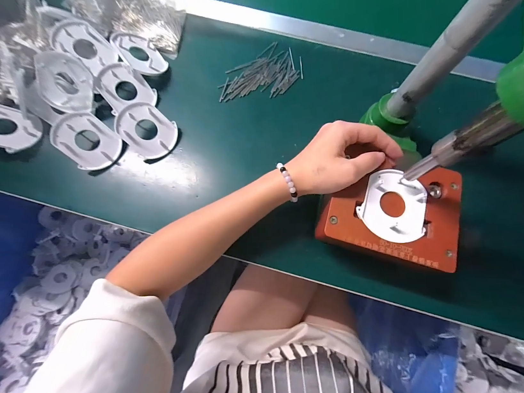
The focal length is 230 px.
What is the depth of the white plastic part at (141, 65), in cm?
32.4
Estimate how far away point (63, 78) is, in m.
0.282
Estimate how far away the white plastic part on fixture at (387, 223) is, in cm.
22.3
